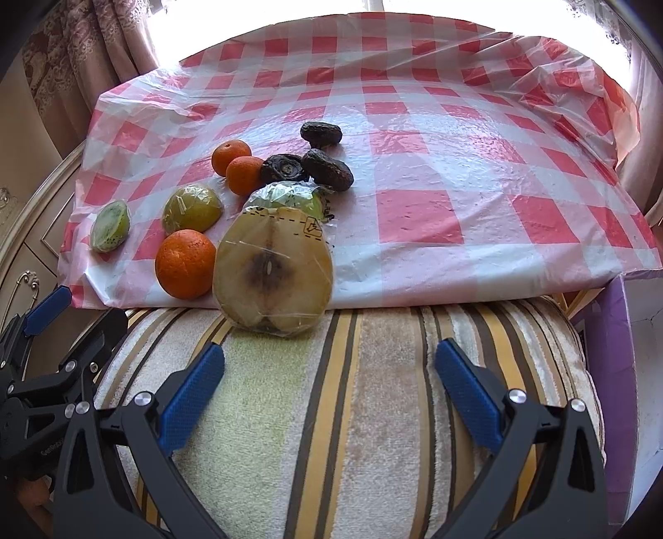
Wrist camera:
* **point <267, 292> camera depth:** 0.118 m
* **Euclidean the orange seen at <185, 264>–point <432, 117>:** 0.313 m
* **est. distance point <216, 375> to the plastic checked sheet seen at <435, 174>:** 0.210 m
* **camera-nearest of point <418, 343> and point <230, 444>:** Point <230, 444>
